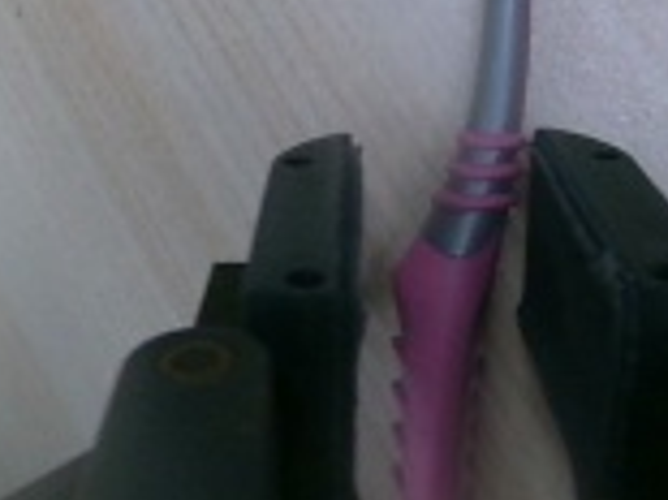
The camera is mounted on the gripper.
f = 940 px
Depth-wise, of the toothbrush located at (x=489, y=28) and the spot at pixel (x=652, y=407), the nearer is the spot at pixel (x=652, y=407).
The range from the camera to the spot at pixel (x=101, y=88) is 121 mm.
The estimated depth of the spot at pixel (x=519, y=459) from the camera is 115 mm.
Out of the spot at pixel (x=450, y=217) and the spot at pixel (x=105, y=118), closest to the camera is the spot at pixel (x=450, y=217).
Comparing the spot at pixel (x=627, y=364) and the spot at pixel (x=19, y=153), the smaller distance from the camera belongs to the spot at pixel (x=627, y=364).
